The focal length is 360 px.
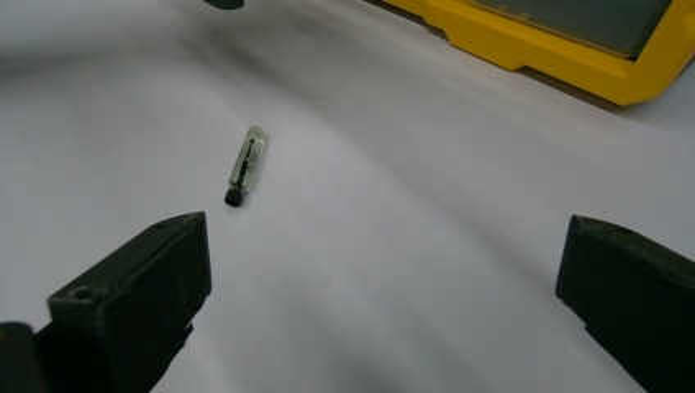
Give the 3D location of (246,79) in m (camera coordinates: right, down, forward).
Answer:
(-0.072, -0.084, 0.256)

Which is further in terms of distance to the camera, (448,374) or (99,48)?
(99,48)

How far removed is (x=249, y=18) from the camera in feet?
1.035

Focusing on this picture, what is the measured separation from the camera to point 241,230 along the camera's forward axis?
0.176 m

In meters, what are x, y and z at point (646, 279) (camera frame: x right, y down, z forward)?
(0.053, 0.015, 0.063)

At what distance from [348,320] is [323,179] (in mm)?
77

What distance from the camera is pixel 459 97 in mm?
221

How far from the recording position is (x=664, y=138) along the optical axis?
186 millimetres

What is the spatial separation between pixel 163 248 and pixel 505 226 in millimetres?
143

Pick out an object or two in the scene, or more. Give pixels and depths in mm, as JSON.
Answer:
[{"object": "table", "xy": [426, 189], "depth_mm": 180}]

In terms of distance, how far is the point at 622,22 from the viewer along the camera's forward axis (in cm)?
18.5

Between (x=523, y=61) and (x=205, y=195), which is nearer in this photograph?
(x=205, y=195)

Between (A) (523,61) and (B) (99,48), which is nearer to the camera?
(A) (523,61)

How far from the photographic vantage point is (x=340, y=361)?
13.5cm

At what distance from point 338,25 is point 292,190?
0.172 m

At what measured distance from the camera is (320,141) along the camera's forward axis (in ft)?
0.686

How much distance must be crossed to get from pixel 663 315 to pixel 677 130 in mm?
187

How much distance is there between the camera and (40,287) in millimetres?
168
